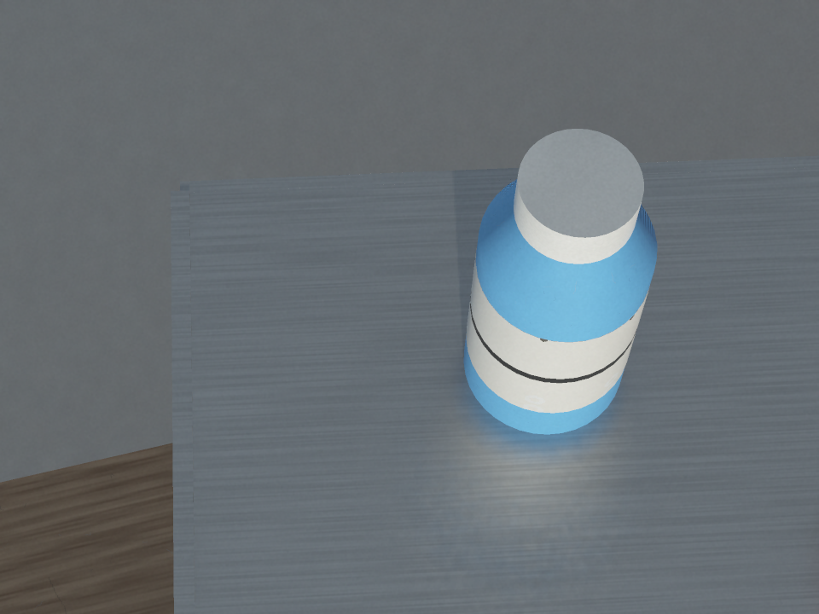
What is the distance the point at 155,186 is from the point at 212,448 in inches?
52.35

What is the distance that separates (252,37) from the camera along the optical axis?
6.271ft

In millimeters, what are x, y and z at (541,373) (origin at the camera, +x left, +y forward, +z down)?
(-34, 493, 17)

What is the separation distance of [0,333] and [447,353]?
1.277 meters

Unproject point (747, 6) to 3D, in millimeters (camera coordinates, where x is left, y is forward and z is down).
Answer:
(-346, 1946, -308)

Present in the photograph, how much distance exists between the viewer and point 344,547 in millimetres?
511

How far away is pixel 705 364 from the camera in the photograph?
1.769 ft

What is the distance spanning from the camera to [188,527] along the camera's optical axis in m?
0.512

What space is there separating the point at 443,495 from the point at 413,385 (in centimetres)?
3.4

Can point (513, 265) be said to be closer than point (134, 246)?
Yes

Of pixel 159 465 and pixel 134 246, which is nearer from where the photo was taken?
pixel 159 465

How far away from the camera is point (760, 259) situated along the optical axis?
21.85 inches

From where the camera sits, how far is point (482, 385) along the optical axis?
1.709ft

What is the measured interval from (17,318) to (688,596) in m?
1.330

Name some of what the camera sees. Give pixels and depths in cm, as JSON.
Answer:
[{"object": "bottle", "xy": [560, 284], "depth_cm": 46.0}]

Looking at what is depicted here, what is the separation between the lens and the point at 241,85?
6.184 ft

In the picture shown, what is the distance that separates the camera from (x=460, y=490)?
20.46 inches
